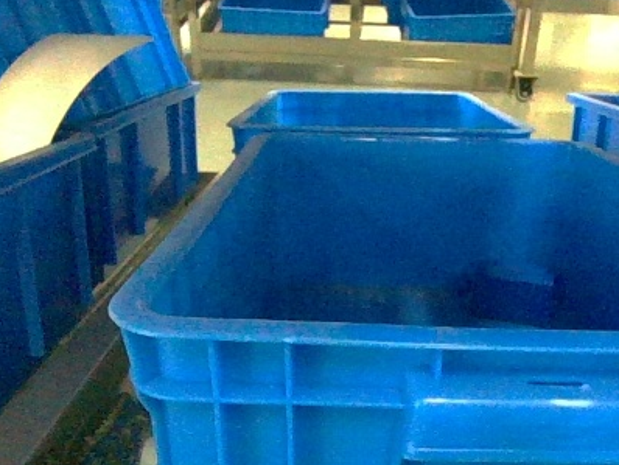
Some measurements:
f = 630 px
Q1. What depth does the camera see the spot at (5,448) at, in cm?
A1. 39.3

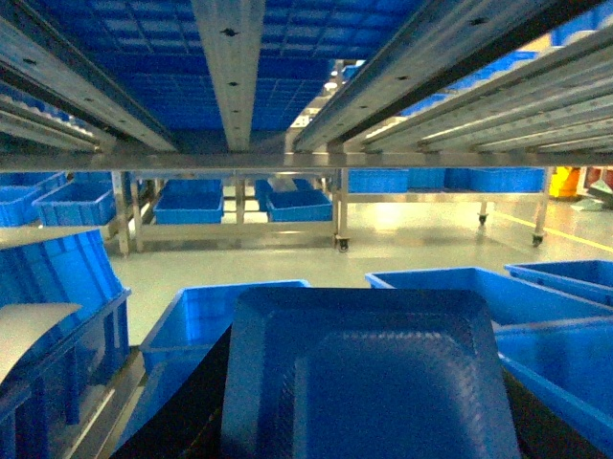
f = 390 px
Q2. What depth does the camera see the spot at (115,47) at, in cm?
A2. 32.5

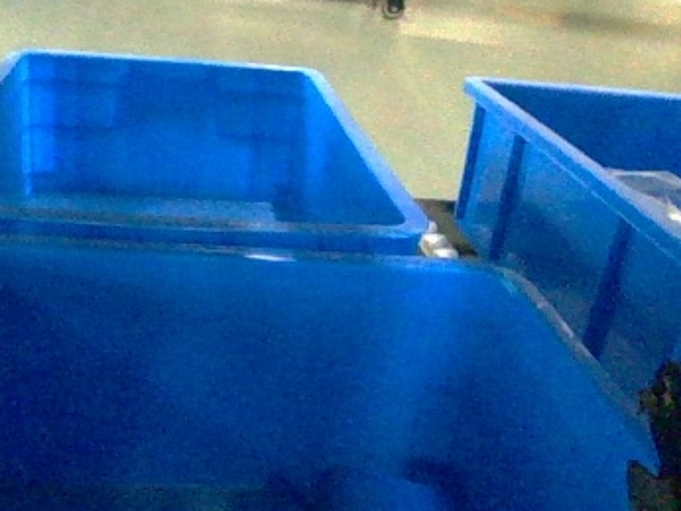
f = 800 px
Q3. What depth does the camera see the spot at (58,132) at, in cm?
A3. 81.9

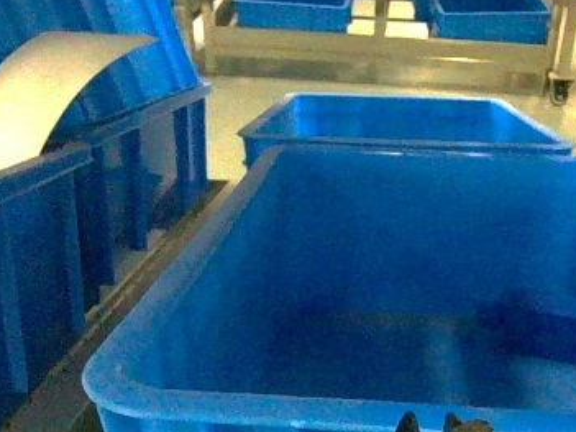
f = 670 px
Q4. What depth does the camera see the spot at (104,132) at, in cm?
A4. 64.9

